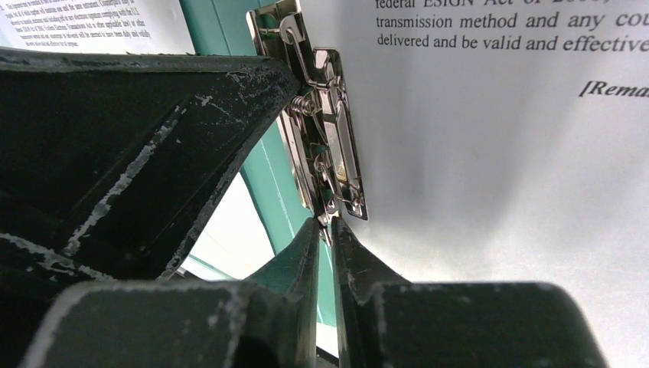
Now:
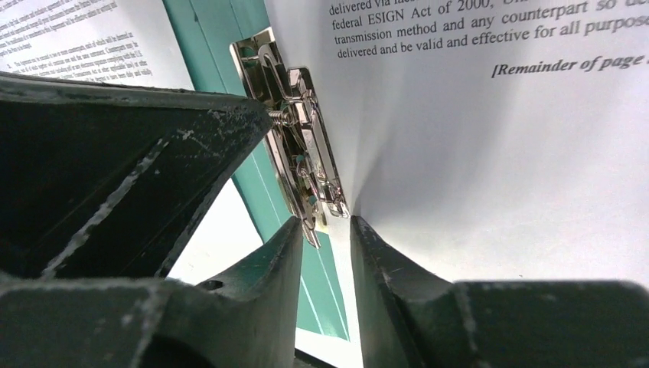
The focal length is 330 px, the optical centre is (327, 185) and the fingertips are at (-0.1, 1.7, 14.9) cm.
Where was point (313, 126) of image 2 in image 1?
[338, 118]
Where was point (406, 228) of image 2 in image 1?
[429, 243]
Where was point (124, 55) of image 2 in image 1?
[119, 11]
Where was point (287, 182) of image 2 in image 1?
[302, 175]
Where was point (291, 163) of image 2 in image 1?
[309, 154]
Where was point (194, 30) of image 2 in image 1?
out of view
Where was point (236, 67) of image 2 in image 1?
[252, 38]
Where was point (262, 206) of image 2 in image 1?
[271, 201]
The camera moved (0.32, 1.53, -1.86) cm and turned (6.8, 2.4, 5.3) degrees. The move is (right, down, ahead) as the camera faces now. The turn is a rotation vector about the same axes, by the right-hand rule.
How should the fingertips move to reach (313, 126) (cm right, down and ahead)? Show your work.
In image 1: (338, 118)
Lens distortion: small
Corrected for the turn = (338, 118) rotated by (-6.8, -2.4, -5.3) degrees = (320, 158)
Parallax in y = 158 - 126 = 32 px
Pixels from centre = 158 - 185 = -27 px
Depth = (focal length · move down - pixels from centre · move ahead) / parallax = (330 · 1.53 - (-27) · (-1.86)) / 32 = (504.9 - 50.22) / 32 = 454.68 / 32 = 14.2 cm
Right of the camera = (x - centre x) · depth / focal length = (313 - 327) · 14.2 / 330 = -0.6 cm
Down from the camera = (y - centre y) · depth / focal length = (126 - 185) · 14.2 / 330 = -2.5 cm
Offset = (right, down, depth) - fingertips = (-0.6, -2.5, 14.2) - (-0.1, 1.7, 14.9) = (-0.5, -4.2, -0.7) cm
Would the fingertips close on that exact spot? no
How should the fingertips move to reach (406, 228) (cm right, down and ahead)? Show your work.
In image 1: (429, 243)
Lens distortion: small
Corrected for the turn = (429, 243) rotated by (-6.8, -2.4, -5.3) degrees = (423, 274)
Parallax in y = 274 - 228 = 46 px
Pixels from centre = 274 - 185 = 89 px
Depth = (focal length · move down - pixels from centre · move ahead) / parallax = (330 · 1.53 - 89 · (-1.86)) / 46 = (504.9 - (-165.54)) / 46 = 670.44 / 46 = 14.6 cm
Right of the camera = (x - centre x) · depth / focal length = (406 - 327) · 14.6 / 330 = 3.5 cm
Down from the camera = (y - centre y) · depth / focal length = (228 - 185) · 14.6 / 330 = 1.9 cm
Offset = (right, down, depth) - fingertips = (3.5, 1.9, 14.6) - (-0.1, 1.7, 14.9) = (3.6, 0.2, -0.3) cm
Would the fingertips close on that exact spot? maybe
